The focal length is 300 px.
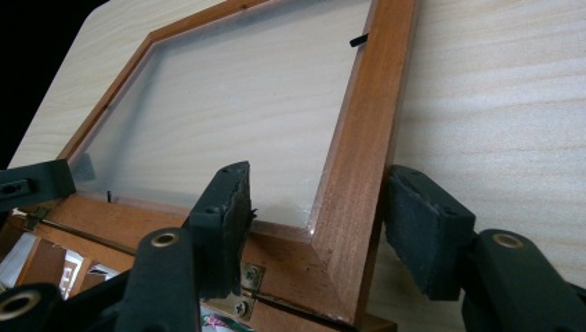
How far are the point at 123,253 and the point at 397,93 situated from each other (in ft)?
0.384

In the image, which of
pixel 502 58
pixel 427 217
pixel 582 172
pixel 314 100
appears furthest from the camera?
pixel 314 100

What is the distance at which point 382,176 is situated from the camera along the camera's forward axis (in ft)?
0.282

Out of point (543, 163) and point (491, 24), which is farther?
point (491, 24)

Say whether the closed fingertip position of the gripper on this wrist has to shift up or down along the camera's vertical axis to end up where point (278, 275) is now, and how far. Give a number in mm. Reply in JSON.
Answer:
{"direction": "down", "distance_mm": 26}

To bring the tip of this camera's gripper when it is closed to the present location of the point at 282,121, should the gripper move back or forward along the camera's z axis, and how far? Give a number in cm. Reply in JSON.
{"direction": "forward", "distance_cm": 6.7}

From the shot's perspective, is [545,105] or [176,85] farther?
[176,85]

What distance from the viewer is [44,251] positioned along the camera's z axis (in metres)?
0.174

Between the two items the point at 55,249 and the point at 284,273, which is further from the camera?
the point at 55,249

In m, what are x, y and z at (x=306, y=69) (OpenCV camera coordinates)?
(0.008, -0.059, 0.185)

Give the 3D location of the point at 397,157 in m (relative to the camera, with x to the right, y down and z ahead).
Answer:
(0.047, -0.004, 0.136)

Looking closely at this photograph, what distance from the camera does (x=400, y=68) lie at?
11.0 centimetres

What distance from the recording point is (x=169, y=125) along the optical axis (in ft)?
0.793

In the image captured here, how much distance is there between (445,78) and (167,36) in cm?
26.1

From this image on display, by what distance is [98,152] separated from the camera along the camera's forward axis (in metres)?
0.289

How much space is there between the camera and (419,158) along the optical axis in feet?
0.428

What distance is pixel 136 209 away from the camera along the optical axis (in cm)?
13.8

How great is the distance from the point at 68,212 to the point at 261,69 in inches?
5.80

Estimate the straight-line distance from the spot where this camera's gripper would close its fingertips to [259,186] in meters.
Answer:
0.064

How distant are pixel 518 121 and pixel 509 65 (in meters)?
0.026

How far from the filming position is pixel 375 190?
0.084 m

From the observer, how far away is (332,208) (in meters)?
0.093

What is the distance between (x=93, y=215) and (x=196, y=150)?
0.075 meters

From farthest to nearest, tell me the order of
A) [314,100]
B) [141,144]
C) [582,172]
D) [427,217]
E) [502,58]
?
[141,144], [314,100], [502,58], [582,172], [427,217]

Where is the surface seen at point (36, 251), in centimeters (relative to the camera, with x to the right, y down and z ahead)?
(-14.7, 4.9, 17.1)

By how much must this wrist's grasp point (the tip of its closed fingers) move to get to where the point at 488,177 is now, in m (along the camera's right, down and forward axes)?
(0.066, -0.002, 0.002)

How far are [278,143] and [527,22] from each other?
128 mm
